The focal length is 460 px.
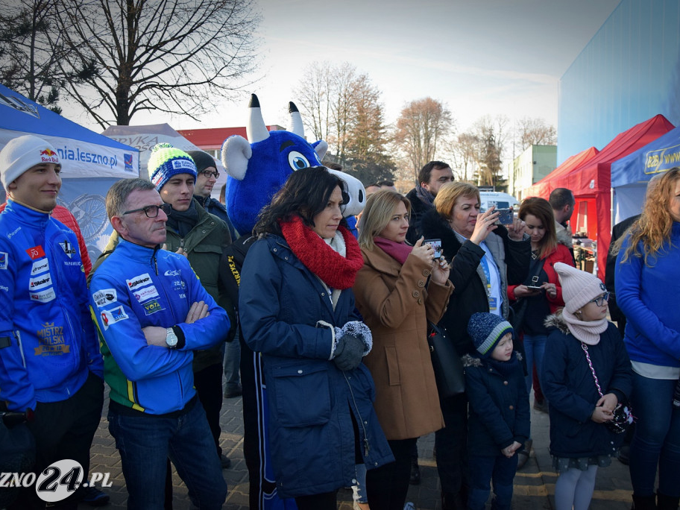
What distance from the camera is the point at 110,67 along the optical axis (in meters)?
13.1

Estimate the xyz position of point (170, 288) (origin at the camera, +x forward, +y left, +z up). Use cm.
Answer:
(226, 84, -16)

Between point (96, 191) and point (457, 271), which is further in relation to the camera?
point (96, 191)

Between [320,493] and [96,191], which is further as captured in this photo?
[96,191]

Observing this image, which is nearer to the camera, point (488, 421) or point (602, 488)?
point (488, 421)

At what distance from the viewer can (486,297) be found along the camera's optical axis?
2897 mm

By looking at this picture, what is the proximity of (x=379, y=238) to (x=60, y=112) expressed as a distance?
11742 millimetres

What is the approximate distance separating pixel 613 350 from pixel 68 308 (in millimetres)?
3016

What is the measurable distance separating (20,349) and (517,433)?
2.63m

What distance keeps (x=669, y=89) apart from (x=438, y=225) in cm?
947

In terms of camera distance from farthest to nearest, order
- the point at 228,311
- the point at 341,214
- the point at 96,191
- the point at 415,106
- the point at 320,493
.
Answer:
the point at 415,106 > the point at 96,191 > the point at 228,311 > the point at 341,214 > the point at 320,493

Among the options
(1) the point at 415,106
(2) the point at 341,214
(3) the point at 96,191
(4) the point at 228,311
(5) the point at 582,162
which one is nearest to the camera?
(2) the point at 341,214

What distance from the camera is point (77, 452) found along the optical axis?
2.24 metres

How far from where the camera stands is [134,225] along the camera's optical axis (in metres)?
2.17

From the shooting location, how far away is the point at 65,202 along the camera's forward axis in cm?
744

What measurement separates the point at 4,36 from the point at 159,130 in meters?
3.57

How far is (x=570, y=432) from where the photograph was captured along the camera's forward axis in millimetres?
2620

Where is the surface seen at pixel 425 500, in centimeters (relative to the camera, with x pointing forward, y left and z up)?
(308, -57, -165)

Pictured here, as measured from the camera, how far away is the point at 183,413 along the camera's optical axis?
221cm

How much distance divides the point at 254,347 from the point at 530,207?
297 cm

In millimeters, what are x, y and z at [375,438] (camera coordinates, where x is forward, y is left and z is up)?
(2153, -166, -865)

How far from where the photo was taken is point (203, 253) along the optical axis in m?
3.05

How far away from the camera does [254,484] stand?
2514 mm
